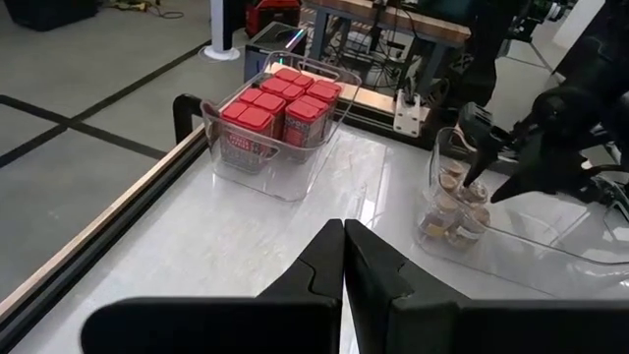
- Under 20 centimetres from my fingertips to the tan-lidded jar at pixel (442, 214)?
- no
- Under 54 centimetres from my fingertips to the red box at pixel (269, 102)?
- yes
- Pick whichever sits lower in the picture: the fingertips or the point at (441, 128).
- the fingertips
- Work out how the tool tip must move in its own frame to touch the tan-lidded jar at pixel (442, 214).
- right 16.1 centimetres, then down 13.8 centimetres, then forward 29.6 centimetres
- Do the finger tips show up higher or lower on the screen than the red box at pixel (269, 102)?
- lower
